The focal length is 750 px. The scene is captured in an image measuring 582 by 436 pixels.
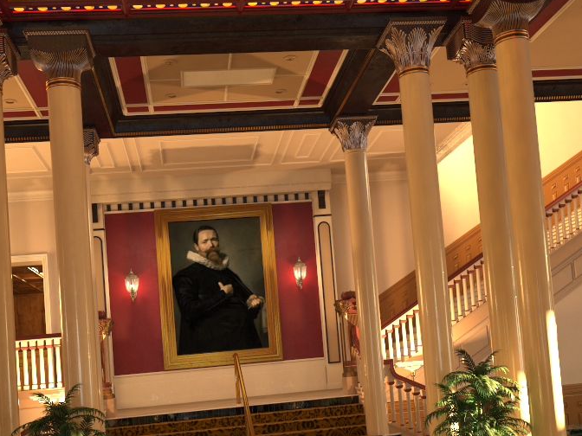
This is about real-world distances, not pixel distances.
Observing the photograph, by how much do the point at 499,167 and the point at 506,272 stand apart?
1222 mm

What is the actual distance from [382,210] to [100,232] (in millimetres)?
6225

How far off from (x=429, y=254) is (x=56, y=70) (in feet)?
14.9

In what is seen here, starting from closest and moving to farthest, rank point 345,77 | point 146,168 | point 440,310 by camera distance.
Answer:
point 440,310, point 345,77, point 146,168

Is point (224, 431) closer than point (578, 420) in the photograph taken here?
Yes

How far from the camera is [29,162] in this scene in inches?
562

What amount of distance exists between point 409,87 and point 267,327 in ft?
27.5

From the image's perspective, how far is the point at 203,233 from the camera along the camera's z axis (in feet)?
53.8

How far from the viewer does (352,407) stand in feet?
39.3

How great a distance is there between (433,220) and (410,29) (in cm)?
217

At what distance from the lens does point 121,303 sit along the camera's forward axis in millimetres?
15865

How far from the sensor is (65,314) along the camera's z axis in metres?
7.87

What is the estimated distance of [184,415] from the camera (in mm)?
11893

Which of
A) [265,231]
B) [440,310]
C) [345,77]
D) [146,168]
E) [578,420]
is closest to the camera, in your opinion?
[440,310]

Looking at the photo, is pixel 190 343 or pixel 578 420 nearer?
pixel 578 420

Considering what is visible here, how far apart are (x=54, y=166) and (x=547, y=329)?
216 inches

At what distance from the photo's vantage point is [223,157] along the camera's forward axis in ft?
49.5

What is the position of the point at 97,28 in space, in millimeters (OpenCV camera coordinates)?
(-2176, -2080, 8746)

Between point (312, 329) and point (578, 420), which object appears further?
point (312, 329)

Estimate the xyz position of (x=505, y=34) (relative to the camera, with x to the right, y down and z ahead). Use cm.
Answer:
(223, -190, 824)

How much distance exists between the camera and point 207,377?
1576cm

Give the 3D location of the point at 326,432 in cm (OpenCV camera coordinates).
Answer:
(59, 330, 1126)

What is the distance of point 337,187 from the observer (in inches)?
679
